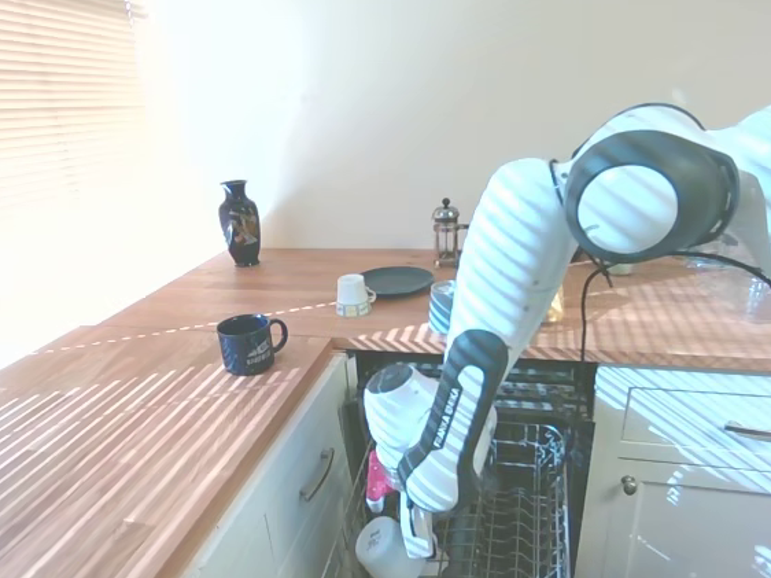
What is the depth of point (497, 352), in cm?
58.9
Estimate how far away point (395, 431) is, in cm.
73.5
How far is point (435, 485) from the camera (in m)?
0.656
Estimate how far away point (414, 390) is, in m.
0.726
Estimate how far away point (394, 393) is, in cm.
71.6
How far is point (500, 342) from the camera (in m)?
0.584
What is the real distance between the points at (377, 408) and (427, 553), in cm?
22.4
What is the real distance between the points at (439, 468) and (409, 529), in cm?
14.5
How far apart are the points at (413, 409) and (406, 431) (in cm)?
3.2
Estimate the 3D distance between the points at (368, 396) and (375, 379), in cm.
2.6
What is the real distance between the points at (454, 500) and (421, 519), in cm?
10.6
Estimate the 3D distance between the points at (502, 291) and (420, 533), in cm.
37.0
